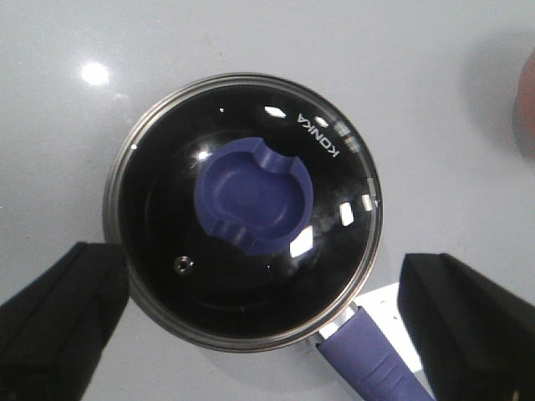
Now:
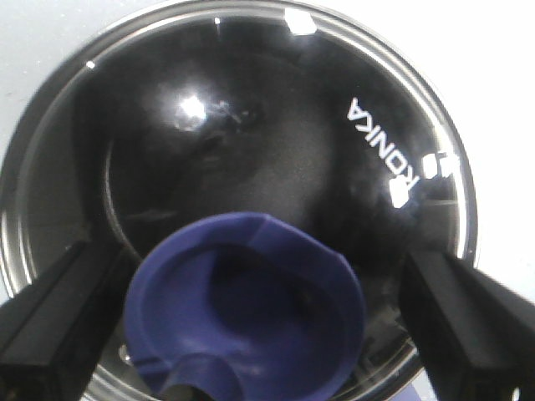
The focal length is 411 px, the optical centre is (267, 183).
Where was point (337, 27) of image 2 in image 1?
[286, 86]
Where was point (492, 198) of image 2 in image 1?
[411, 215]
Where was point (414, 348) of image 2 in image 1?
[359, 268]
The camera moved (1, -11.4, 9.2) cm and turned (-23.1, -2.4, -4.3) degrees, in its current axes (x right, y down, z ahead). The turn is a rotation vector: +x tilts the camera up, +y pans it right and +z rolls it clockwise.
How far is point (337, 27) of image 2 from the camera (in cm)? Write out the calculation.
Match in image 1: (286, 86)
Lens distortion: small
Corrected for the turn = (286, 86) rotated by (23.1, 2.4, 4.3) degrees = (325, -117)
Disparity in y = -117 - 27 = -144 px
Pixels from centre = -117 - 183 = -300 px
Depth = (focal length * move down - pixels from centre * move ahead) / disparity = (411 * (-11.4) - (-300) * 9.2) / (-144) = (-4685.4 - (-2760)) / (-144) = -1925.4 / (-144) = 13.4 cm
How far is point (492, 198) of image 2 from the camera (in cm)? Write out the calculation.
Match in image 1: (411, 215)
Lens distortion: small
Corrected for the turn = (411, 215) rotated by (23.1, 2.4, 4.3) degrees = (442, 56)
Disparity in y = 56 - 198 = -142 px
Pixels from centre = 56 - 183 = -127 px
Depth = (focal length * move down - pixels from centre * move ahead) / disparity = (411 * (-11.4) - (-127) * 9.2) / (-142) = (-4685.4 - (-1168.4)) / (-142) = -3517 / (-142) = 24.8 cm
